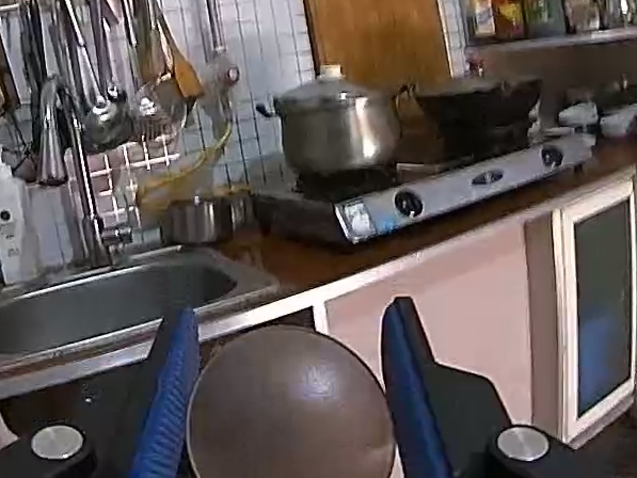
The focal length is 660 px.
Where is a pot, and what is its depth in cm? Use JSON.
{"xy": [337, 127], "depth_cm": 125.8}
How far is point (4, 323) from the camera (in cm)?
103.8
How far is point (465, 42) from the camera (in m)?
1.93
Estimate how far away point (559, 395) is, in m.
1.35
